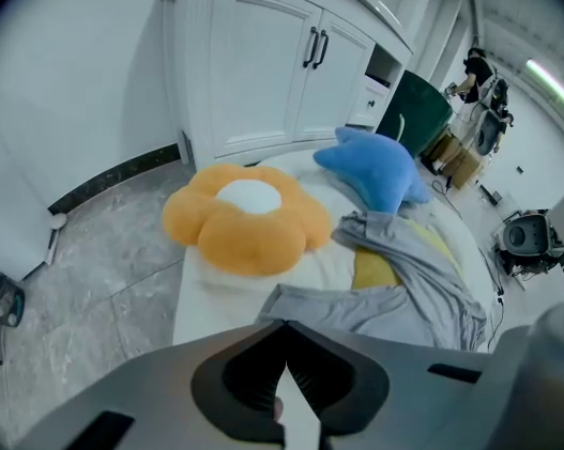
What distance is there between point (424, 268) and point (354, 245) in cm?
15.2

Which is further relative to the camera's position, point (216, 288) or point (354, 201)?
point (354, 201)

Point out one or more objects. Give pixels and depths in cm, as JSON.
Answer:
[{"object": "blue cushion", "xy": [371, 170], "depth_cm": 35.6}]

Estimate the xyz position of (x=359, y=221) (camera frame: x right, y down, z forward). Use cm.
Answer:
(17.1, -0.9, 33.9)

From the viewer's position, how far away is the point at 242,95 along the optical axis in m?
0.356

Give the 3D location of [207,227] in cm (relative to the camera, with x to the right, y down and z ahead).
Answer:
(-9.6, 0.2, 20.0)

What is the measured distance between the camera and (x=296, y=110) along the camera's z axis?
48.3 centimetres

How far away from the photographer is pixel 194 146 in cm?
38.3

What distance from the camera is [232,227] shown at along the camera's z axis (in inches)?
8.09

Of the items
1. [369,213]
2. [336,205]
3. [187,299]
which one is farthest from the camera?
[336,205]

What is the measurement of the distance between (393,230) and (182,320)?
1.350 feet

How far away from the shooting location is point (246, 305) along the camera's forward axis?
202 mm

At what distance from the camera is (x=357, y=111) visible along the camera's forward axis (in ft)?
2.061

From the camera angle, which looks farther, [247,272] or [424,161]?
[424,161]

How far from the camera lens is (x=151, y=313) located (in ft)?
1.114

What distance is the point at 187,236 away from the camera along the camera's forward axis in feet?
0.691

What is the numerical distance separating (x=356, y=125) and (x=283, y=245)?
0.824 metres

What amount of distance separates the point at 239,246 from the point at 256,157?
0.416 meters
